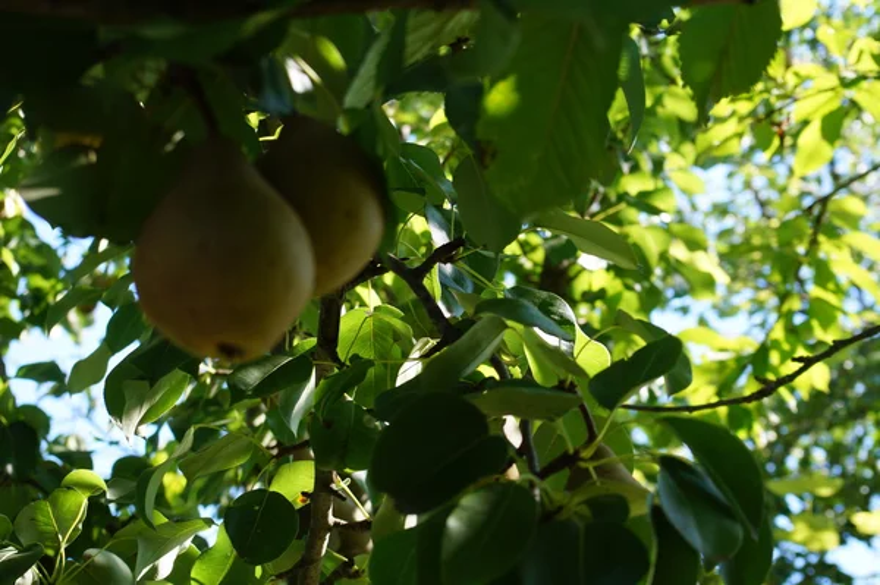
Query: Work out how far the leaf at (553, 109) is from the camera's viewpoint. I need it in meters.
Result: 0.64 m
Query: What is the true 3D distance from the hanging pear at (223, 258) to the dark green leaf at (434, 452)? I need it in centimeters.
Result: 15 cm
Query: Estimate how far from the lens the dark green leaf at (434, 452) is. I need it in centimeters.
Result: 66 cm
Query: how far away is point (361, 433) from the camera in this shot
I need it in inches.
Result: 35 in
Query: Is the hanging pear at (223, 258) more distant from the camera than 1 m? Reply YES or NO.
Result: NO
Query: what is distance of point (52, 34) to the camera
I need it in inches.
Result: 22 in
